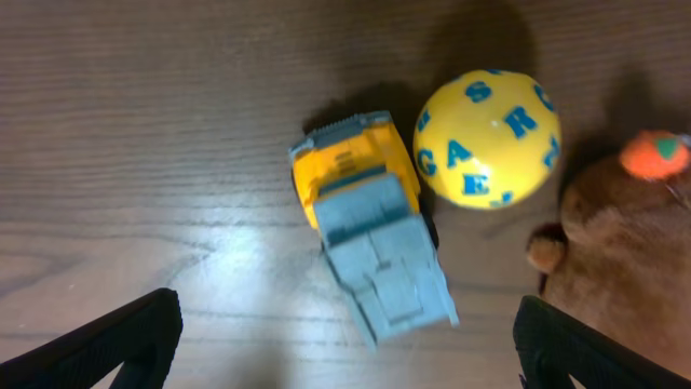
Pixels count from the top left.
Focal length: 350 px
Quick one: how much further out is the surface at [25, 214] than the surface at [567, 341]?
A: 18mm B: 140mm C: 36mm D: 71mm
B

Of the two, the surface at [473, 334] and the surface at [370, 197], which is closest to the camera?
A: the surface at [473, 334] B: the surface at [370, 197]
B

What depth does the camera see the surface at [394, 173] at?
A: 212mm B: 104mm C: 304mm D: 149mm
D

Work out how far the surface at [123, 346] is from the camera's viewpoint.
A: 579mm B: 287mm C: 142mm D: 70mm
D

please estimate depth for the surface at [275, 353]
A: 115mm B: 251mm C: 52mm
B

